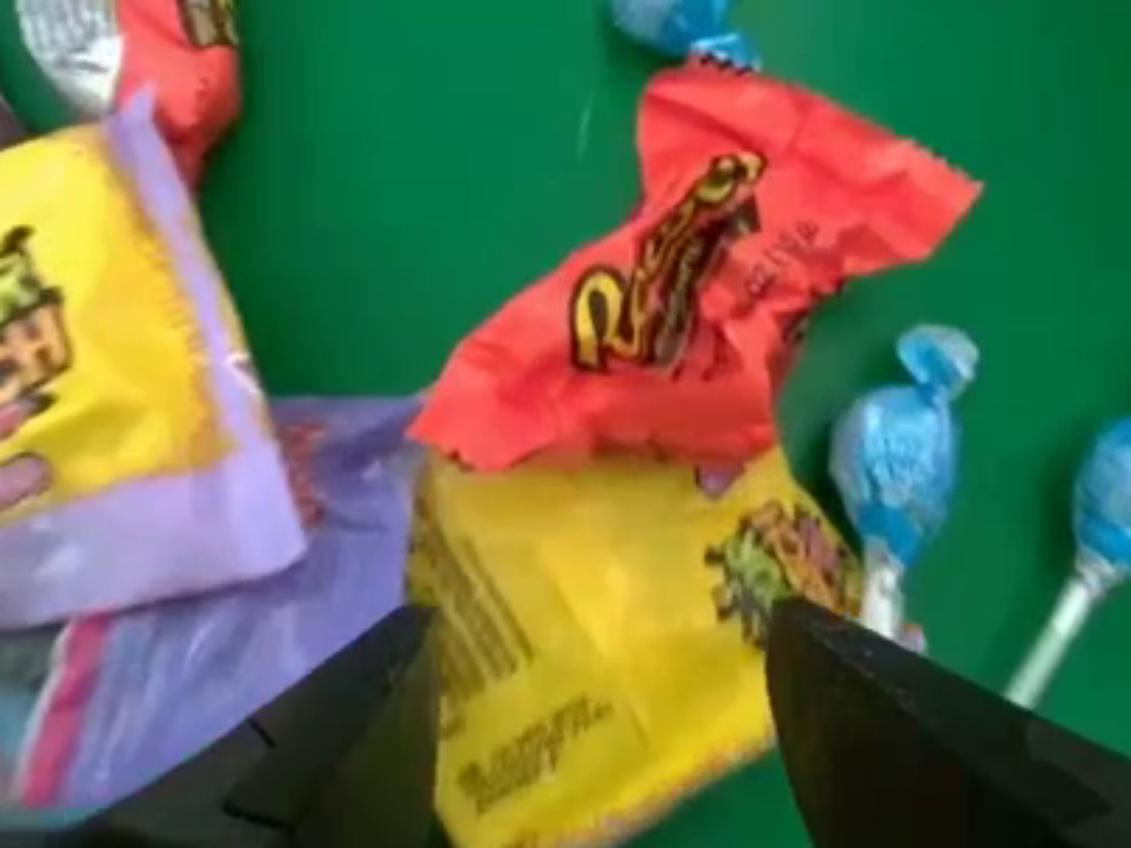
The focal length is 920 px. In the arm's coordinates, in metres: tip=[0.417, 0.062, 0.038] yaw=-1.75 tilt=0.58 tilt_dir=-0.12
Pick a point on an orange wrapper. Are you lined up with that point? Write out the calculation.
Orange wrapper: pixel (697, 254)
Where the gripper would land: (589, 669)
Gap right in the picture ≈ 0.017 m
Gap up in the picture ≈ 0.060 m
Picture right, in the arm's axes = (cos(yaw), sin(yaw)) = (cos(-1.75), sin(-1.75)) = (-0.178, -0.984)
Picture up, in the arm's axes = (-sin(yaw), cos(yaw)) = (0.984, -0.178)
Move = gap right · picture right + gap up · picture up = 0.017 · (-0.178, -0.984) + 0.060 · (0.984, -0.178) = (0.056, -0.027) m
Target = tip + move = (0.417, 0.062) + (0.056, -0.027) = (0.473, 0.035) m
Length of the move = √(0.056² + (-0.027)²) = 0.062 m
Lined up (within 0.02 m)? 0.062 ≥ 0.02, so no
